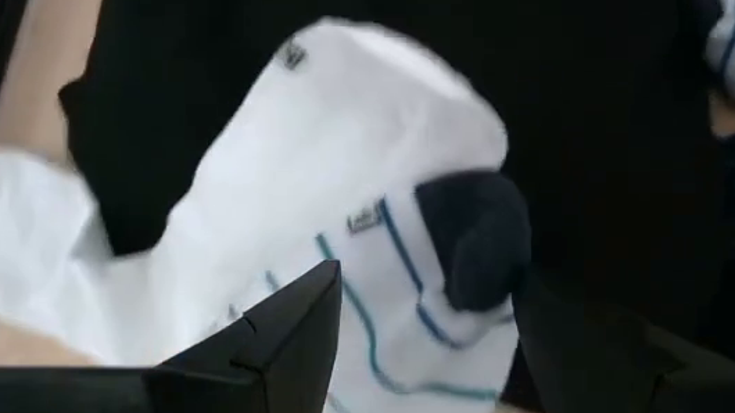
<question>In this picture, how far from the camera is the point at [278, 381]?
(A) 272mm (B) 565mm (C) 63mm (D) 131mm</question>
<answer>(C) 63mm</answer>
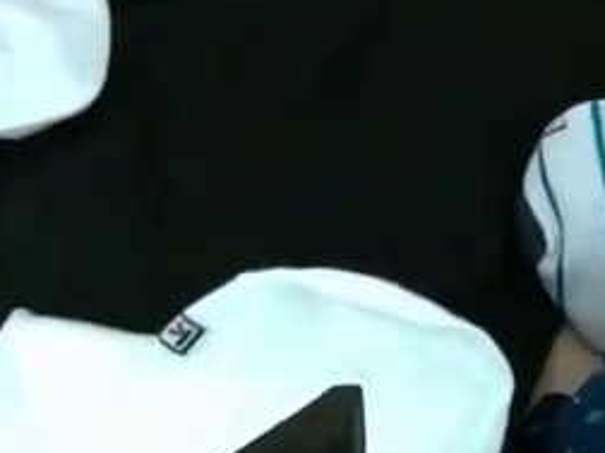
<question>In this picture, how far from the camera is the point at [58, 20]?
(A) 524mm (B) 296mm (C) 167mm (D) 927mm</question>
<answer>(B) 296mm</answer>
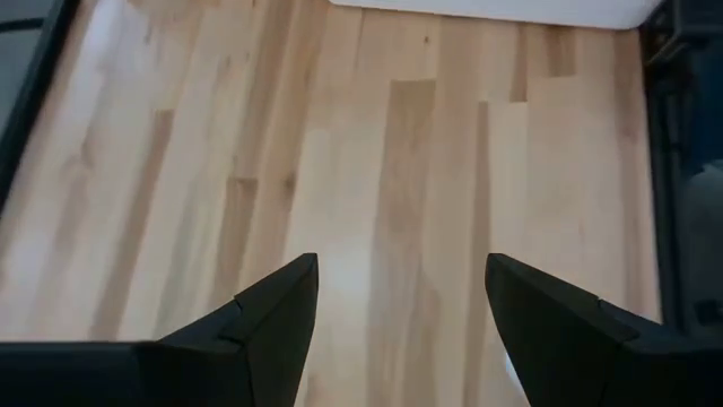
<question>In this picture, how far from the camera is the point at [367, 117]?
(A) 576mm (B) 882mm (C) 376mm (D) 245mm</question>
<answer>(C) 376mm</answer>
